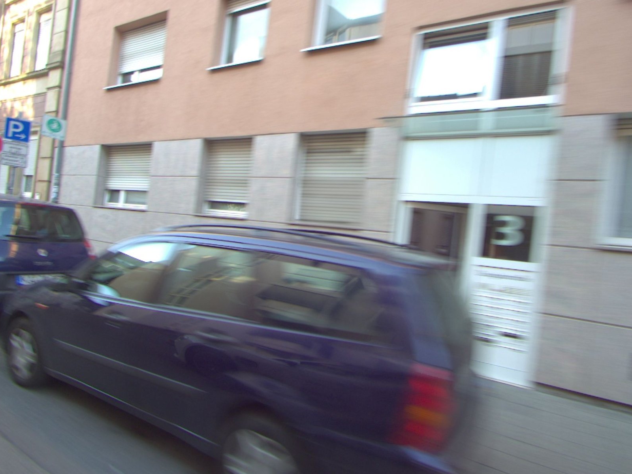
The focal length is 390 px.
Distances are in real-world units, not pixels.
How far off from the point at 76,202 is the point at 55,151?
191cm

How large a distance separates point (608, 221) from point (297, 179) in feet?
13.9

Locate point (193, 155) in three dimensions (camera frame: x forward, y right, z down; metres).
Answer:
(7.67, -2.40, -1.53)

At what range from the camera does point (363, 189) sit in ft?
19.4

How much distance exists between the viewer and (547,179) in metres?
4.58

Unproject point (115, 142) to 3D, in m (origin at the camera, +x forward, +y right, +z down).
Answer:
(9.09, -4.62, -2.10)

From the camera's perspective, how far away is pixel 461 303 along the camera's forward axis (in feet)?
7.14

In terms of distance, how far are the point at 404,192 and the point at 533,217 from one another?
7.34 ft

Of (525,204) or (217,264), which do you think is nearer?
(217,264)

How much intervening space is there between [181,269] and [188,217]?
5.23 meters

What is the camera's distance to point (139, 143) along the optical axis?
871 centimetres

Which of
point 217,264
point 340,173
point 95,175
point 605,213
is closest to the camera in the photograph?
point 217,264

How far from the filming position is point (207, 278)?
2.76 metres

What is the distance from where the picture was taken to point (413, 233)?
6594mm

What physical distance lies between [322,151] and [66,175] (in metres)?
7.53

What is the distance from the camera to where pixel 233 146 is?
24.5 feet

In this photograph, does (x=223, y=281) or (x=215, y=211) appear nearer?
(x=223, y=281)

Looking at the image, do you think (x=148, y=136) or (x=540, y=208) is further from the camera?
(x=148, y=136)

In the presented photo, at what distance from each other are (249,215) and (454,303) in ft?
16.8

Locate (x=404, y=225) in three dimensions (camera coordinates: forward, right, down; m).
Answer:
(5.48, 1.25, -0.16)

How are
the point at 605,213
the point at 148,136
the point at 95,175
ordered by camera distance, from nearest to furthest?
the point at 605,213 < the point at 148,136 < the point at 95,175

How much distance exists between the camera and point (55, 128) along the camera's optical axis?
321 inches

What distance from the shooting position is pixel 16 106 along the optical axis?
12.2m
